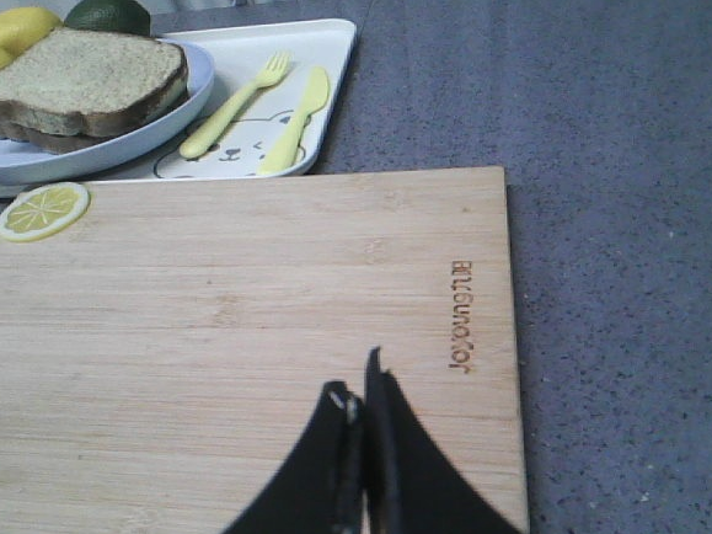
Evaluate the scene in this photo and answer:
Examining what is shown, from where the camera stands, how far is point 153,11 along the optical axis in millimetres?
727

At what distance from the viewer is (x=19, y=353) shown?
30.7 centimetres

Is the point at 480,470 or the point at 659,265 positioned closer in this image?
the point at 480,470

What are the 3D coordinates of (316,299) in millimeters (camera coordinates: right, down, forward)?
(-20, 16, 304)

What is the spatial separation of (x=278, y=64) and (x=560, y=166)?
276 millimetres

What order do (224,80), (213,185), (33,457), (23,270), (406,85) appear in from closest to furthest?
1. (33,457)
2. (23,270)
3. (213,185)
4. (406,85)
5. (224,80)

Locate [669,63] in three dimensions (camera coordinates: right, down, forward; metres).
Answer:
(0.235, -0.152, 0.458)

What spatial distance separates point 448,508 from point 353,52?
536 mm

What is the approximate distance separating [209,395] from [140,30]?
0.447m

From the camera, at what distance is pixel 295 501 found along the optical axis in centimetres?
7.5

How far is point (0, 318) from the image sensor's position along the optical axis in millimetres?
329

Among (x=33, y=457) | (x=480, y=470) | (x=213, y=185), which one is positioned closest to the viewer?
(x=480, y=470)

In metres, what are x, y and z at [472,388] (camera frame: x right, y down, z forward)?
(0.049, 0.050, 0.253)

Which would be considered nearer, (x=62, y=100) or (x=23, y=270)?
(x=23, y=270)

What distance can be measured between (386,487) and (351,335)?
0.206 m

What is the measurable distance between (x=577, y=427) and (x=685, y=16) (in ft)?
1.380

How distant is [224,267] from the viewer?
33.2 cm

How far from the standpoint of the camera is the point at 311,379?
26.8cm

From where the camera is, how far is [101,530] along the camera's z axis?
0.232 metres

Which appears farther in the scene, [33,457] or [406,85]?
[406,85]

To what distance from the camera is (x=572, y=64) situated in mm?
480

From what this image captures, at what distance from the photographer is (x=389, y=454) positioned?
85mm

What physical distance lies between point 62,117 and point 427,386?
0.316m
